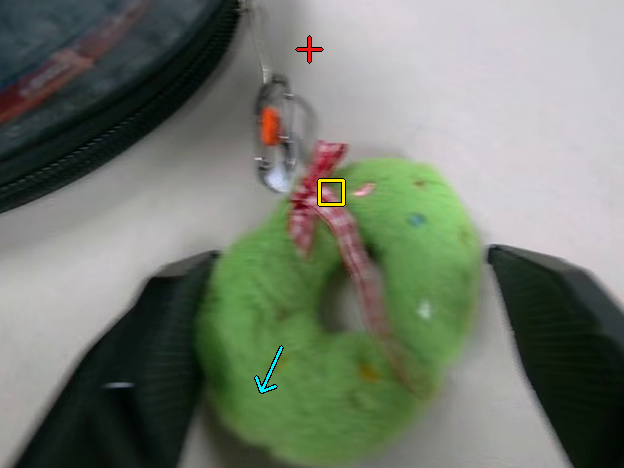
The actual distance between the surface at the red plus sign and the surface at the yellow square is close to 6.1 cm.
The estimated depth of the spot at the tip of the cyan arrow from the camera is 8.1 cm.
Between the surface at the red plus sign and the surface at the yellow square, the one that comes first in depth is the surface at the yellow square.
